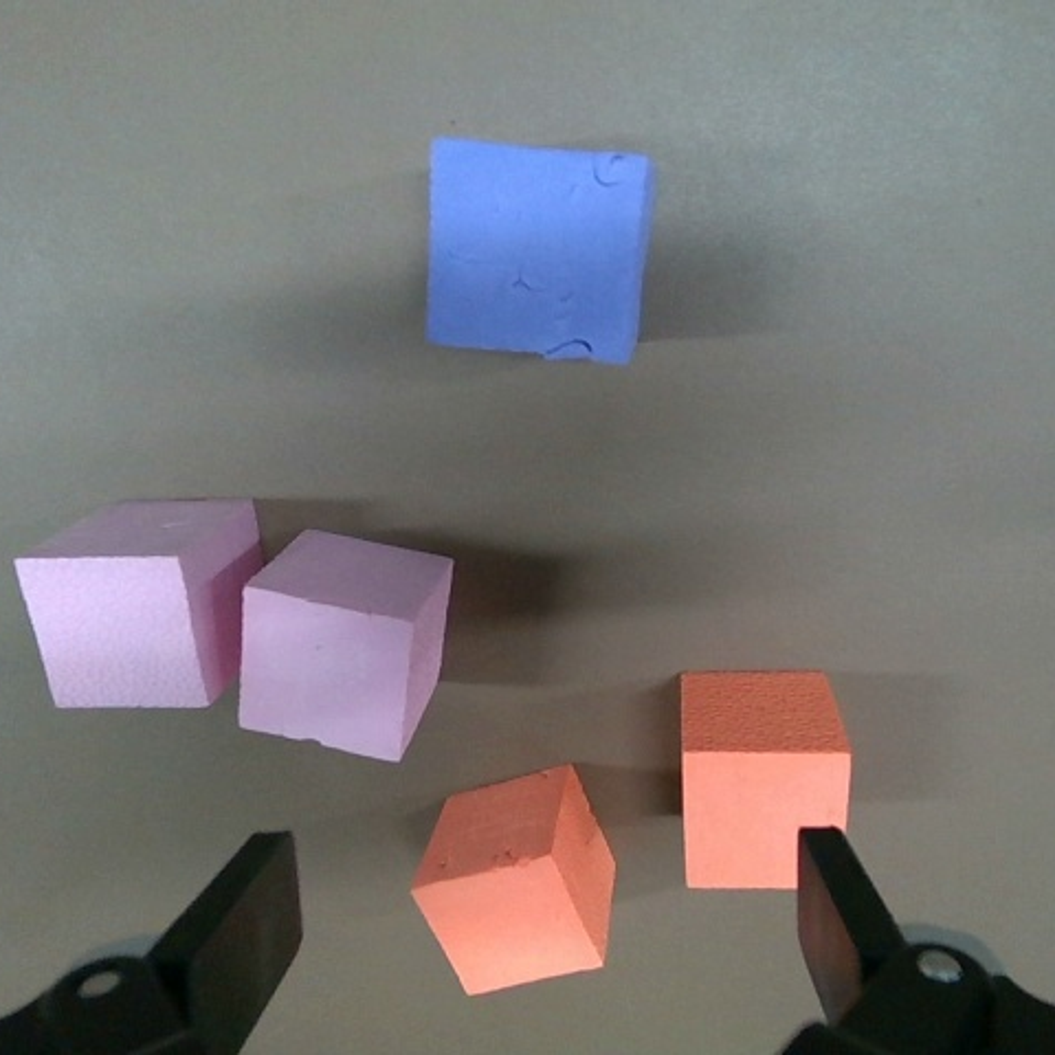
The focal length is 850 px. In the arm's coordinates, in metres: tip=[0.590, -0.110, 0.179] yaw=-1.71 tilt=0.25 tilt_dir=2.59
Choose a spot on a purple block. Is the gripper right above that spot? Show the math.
Purple block: pixel (132, 592)
Going straight down, the gripper lands at: (617, 526)
Error right in the picture ~ -0.163 m
Error up in the picture ~ -0.005 m
Picture right, in the arm's axes = (cos(yaw), sin(yaw)) = (cos(-1.71), sin(-1.71)) = (-0.139, -0.990)
Picture up, in the arm's axes = (-sin(yaw), cos(yaw)) = (0.990, -0.139)
Move = error right * picture right + error up * picture up = -0.163 * (-0.139, -0.990) + (-0.005) * (0.990, -0.139) = (0.018, 0.162) m
New position = tip + move = (0.590, -0.110) + (0.018, 0.162) = (0.608, 0.052) m
Distance to move = sqrt(0.018**2 + 0.162**2) = 0.163 m
Lined up (within 0.02 m)? 0.163 >= 0.02, so no
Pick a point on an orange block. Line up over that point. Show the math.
Orange block: pixel (515, 880)
Going straight down, the gripper lands at: (617, 526)
Error right in the picture ~ -0.036 m
Error up in the picture ~ -0.125 m
Picture right, in the arm's axes = (cos(yaw), sin(yaw)) = (cos(-1.71), sin(-1.71)) = (-0.139, -0.990)
Picture up, in the arm's axes = (-sin(yaw), cos(yaw)) = (0.990, -0.139)
Move = error right * picture right + error up * picture up = -0.036 * (-0.139, -0.990) + (-0.125) * (0.990, -0.139) = (-0.119, 0.053) m
New position = tip + move = (0.590, -0.110) + (-0.119, 0.053) = (0.471, -0.057) m
Distance to move = sqrt((-0.119)**2 + 0.053**2) = 0.130 m
Lined up already (within 0.02 m)? 0.130 >= 0.02, so no
